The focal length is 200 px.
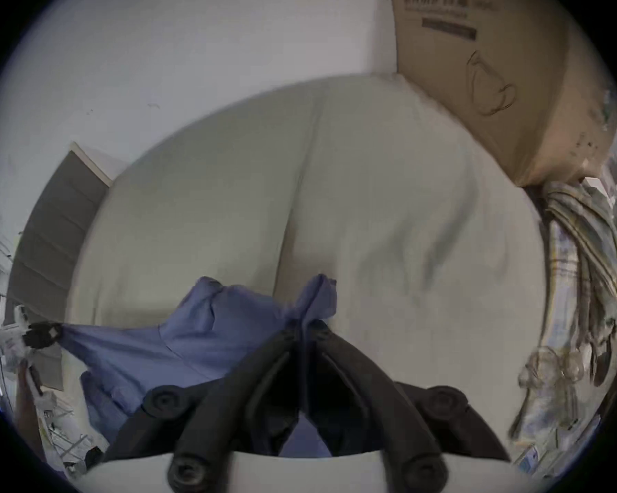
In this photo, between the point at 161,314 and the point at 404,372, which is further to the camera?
the point at 161,314

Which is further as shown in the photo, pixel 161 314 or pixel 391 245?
pixel 161 314

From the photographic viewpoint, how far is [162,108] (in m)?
0.494

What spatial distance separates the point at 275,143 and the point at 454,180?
315 mm

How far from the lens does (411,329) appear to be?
161mm

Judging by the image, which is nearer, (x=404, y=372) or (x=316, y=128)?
(x=404, y=372)

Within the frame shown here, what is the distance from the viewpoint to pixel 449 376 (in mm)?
129

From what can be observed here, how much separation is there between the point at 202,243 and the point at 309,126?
0.295 metres

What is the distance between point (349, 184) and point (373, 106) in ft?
0.837

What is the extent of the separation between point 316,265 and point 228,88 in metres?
0.712

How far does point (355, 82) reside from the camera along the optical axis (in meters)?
0.435

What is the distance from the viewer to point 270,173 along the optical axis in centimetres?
29.6

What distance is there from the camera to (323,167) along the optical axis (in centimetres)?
27.6

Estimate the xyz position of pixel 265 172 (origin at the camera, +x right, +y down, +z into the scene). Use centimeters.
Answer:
(-7.0, -12.2, 30.1)

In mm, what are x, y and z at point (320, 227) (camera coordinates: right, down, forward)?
(14, -23, 231)

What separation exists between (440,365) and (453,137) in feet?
1.203

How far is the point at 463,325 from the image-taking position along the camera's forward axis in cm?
14.7

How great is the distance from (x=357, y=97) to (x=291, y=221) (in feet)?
1.243

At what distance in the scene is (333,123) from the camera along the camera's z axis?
0.331 meters

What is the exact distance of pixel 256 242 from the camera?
242mm

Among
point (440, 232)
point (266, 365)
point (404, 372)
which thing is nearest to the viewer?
point (266, 365)

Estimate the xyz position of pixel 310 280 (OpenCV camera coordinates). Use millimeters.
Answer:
(2, 35, 201)

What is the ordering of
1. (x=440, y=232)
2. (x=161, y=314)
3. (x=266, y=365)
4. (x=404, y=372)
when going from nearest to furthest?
1. (x=266, y=365)
2. (x=404, y=372)
3. (x=440, y=232)
4. (x=161, y=314)
